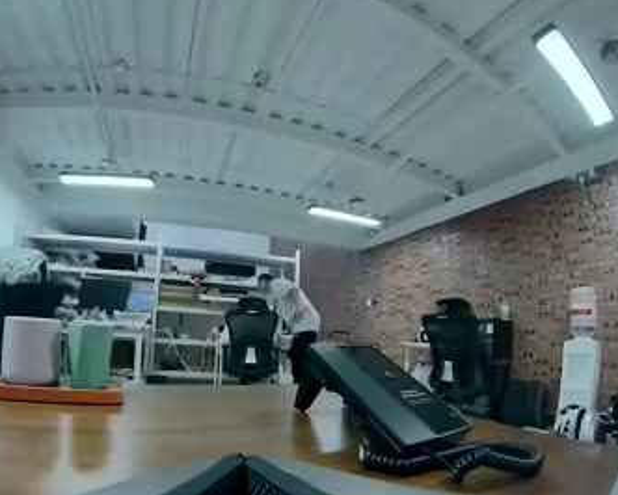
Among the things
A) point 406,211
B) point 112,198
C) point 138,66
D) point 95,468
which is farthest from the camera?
point 406,211

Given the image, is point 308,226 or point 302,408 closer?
point 302,408

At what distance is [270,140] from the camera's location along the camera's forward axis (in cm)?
337.0

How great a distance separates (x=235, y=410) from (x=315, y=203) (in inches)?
182.10

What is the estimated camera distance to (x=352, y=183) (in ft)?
14.37

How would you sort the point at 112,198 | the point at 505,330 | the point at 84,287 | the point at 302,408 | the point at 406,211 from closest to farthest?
the point at 302,408
the point at 84,287
the point at 505,330
the point at 112,198
the point at 406,211

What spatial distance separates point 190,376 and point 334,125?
3509 millimetres

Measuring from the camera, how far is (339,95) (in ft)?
9.06

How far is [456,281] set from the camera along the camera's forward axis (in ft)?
12.95

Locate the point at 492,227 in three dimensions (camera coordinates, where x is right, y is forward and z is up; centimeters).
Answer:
(249.3, 371.2, 34.6)

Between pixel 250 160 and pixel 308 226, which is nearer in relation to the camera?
pixel 250 160

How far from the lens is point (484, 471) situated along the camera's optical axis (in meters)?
0.20

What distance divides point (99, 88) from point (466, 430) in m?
3.41

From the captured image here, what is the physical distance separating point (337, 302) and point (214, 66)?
4.41 m

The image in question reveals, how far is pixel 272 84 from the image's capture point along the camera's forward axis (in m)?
2.58

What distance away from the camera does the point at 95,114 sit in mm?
2430

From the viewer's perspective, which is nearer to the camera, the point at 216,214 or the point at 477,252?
the point at 477,252

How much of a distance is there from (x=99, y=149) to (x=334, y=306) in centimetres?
469.9

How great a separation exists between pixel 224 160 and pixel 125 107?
1519mm

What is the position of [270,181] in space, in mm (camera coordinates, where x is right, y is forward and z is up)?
(-559, 4327, 1019)

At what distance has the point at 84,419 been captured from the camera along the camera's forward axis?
0.708ft

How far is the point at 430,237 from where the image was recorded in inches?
177.58

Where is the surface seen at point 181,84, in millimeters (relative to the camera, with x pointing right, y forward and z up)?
(-1117, 2411, 1606)
